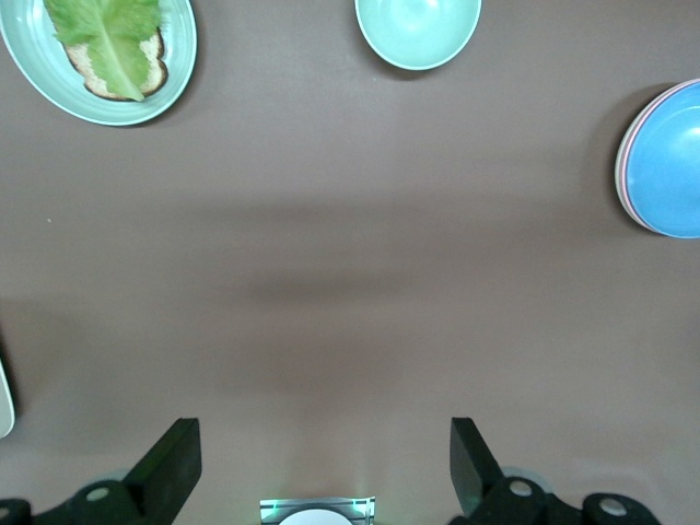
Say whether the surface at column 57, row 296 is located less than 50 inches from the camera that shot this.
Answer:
yes
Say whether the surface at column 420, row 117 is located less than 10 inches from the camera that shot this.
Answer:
no
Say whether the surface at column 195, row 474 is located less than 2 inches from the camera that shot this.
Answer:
no
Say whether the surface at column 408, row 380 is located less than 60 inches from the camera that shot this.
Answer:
yes
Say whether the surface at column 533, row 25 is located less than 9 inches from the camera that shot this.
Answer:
no
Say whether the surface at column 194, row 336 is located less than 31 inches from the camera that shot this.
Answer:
yes
